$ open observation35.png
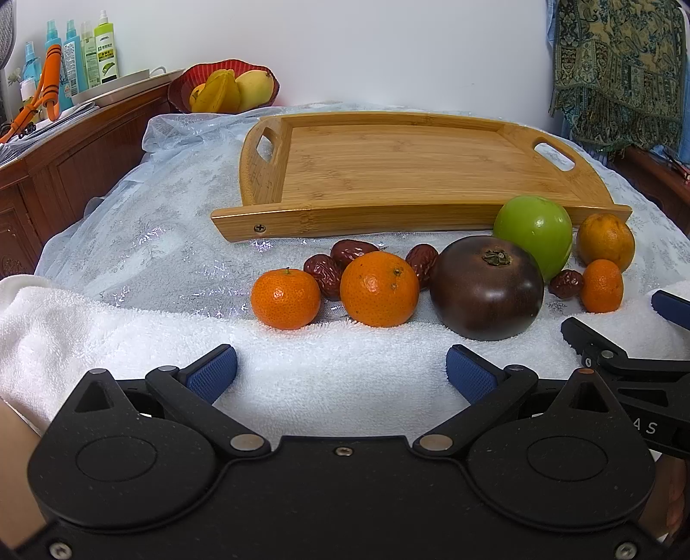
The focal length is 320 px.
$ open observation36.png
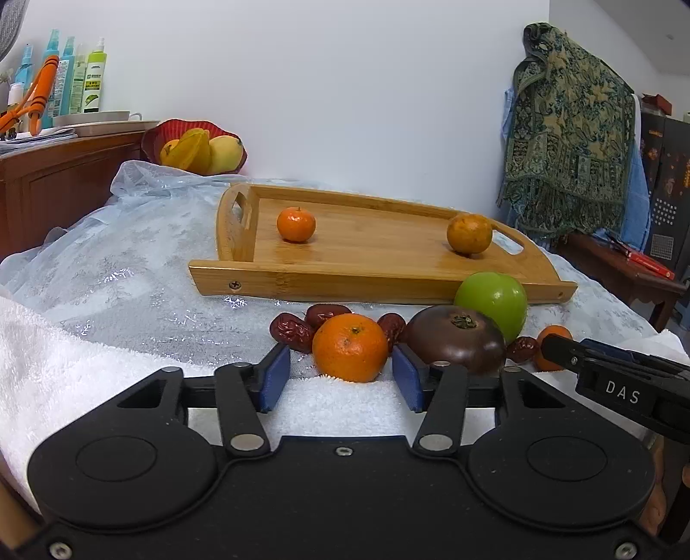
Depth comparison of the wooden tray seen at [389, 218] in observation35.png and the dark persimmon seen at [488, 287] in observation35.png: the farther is the wooden tray.
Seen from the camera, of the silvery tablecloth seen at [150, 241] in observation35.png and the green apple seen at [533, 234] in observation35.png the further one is the silvery tablecloth.
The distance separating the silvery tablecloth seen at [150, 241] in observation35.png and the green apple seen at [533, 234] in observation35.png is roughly 28 cm.
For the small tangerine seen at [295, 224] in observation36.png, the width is 4 cm.
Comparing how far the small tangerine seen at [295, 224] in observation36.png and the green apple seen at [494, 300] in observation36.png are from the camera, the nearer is the green apple.
